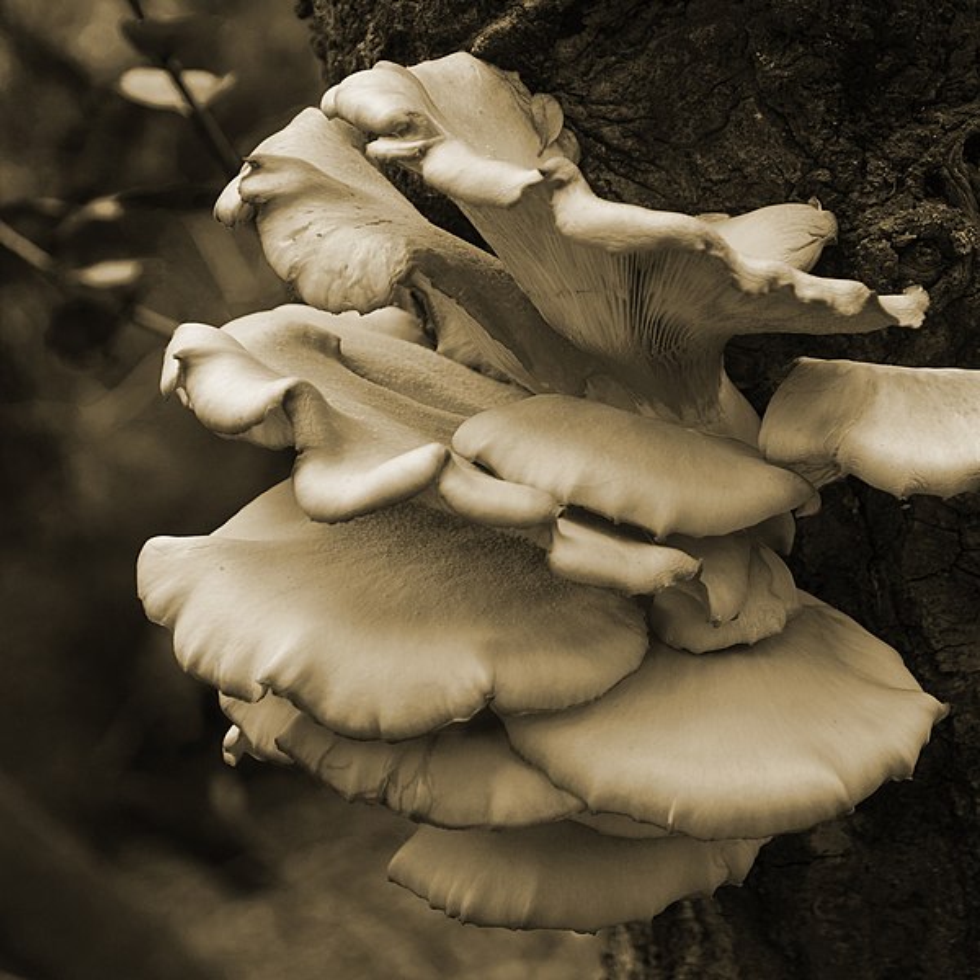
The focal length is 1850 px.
How far does the fan-shaped mushroom cap at pixel (598, 240) sit from the mushroom cap at pixel (384, 616)? No need to be exact. Write numbers in words. One hundred twenty-five millimetres.
What's the depth of the oyster mushroom at pixel (538, 512) in this frame? No need to be exact. Write numbers in words. Four hundred eighty-five millimetres.
Is the fan-shaped mushroom cap at pixel (598, 240) less than 200 millimetres away from where the picture was taken? (yes/no) No.
how far apart the oyster mushroom at pixel (538, 512) and the surface at (708, 324)
No need to be exact. Write numbers in words. Eighty-one millimetres.
